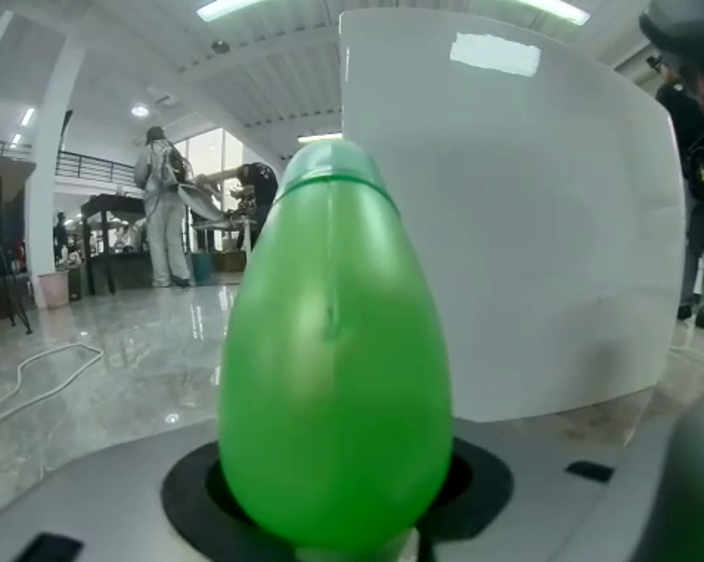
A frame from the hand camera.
Q: Camera distance of the spot at [282, 132]?
1) 97.4 inches
2) 165.1 inches
3) 474.1 inches
4) 279.7 inches
A: 2) 165.1 inches
Q: Give the depth of the spot at [145, 303] relative to the camera.
1) 19.4 inches
2) 86.2 inches
3) 40.9 inches
A: 3) 40.9 inches
Q: How much farther off is the spot at [145, 294] than the spot at [155, 403]?
1) 42.0 inches
2) 23.1 inches
3) 12.7 inches
4) 6.9 inches
A: 1) 42.0 inches
Q: Which of the spot at [198, 366] or the spot at [173, 325] is the shorter distance from the camera?
1) the spot at [198, 366]
2) the spot at [173, 325]
A: 1) the spot at [198, 366]
Q: How far is the spot at [171, 202] from where the picture was taken?
1) 62.7 inches
2) 30.3 inches
A: 1) 62.7 inches
